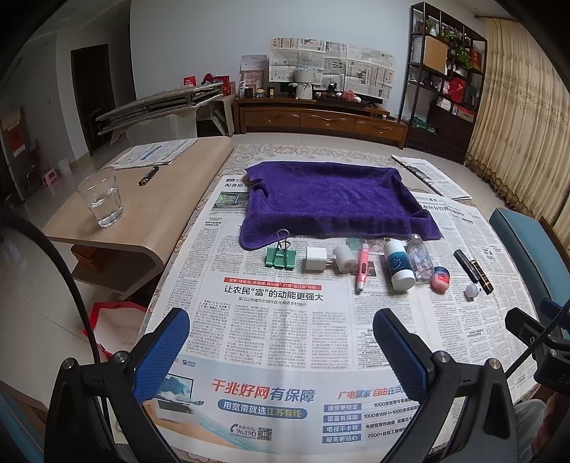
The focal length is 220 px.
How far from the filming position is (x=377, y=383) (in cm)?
20.0

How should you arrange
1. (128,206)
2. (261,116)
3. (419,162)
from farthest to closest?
(261,116)
(419,162)
(128,206)

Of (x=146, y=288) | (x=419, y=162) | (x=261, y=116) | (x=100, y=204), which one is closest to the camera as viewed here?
(x=100, y=204)

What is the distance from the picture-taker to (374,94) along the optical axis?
1.728 meters

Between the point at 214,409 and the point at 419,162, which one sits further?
the point at 419,162

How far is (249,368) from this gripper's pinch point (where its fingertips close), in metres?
0.136

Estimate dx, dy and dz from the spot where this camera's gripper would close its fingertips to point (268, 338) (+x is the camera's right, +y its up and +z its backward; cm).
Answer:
(-1.5, -7.3, -11.3)

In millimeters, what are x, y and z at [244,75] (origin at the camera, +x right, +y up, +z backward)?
(-421, 1959, -1893)

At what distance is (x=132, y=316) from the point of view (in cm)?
46.1

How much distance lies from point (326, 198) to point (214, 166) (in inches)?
11.38

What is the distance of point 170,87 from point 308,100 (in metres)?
1.716

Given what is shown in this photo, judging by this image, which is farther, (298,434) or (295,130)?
(295,130)

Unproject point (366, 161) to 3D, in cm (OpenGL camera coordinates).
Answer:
(26.4, 26.9, -60.9)

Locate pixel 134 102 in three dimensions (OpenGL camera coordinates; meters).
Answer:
(-1.091, 1.074, -1.072)

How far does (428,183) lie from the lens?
0.534m

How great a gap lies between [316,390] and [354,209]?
0.334 m

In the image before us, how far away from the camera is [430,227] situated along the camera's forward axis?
0.366m

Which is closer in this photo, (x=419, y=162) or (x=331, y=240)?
(x=331, y=240)

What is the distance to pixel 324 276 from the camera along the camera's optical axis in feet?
1.008

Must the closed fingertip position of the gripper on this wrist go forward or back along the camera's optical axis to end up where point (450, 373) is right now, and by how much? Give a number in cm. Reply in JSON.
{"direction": "back", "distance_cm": 8.0}

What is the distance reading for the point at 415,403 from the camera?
0.173 metres

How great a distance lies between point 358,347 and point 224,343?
0.160 metres

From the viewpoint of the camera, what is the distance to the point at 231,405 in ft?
0.606

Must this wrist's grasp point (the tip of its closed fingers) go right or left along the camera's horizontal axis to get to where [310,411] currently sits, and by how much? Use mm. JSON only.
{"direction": "right", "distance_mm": 30}

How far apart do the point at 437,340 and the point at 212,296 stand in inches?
12.58

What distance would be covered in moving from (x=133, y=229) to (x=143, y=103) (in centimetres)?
133.9

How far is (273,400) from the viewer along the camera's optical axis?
19.1 cm
